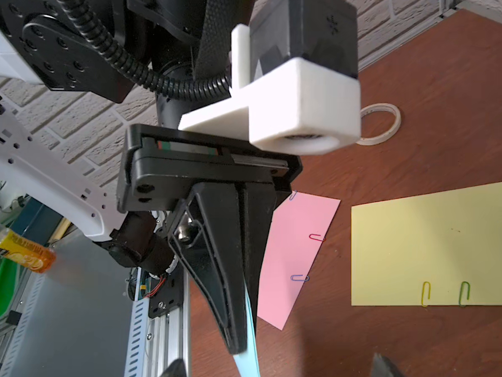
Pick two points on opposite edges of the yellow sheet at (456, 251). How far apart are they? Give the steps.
Physical size: about 14.7 cm
Edges: (456, 189), (457, 304)
Size in pixels = sqrt((457 - 456)^2 + (304 - 189)^2) = 115 px
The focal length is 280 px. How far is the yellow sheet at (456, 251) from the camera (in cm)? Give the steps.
Distance from the camera = focal length * physical size / size in pixels = 280 * 14.7 / 115 = 35.8 cm
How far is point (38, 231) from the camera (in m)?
0.826
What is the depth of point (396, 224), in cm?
40.2
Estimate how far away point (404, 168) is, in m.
0.447
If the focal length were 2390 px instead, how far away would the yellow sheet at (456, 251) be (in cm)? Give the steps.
Distance from the camera = focal length * physical size / size in pixels = 2390 * 14.7 / 115 = 305.5 cm
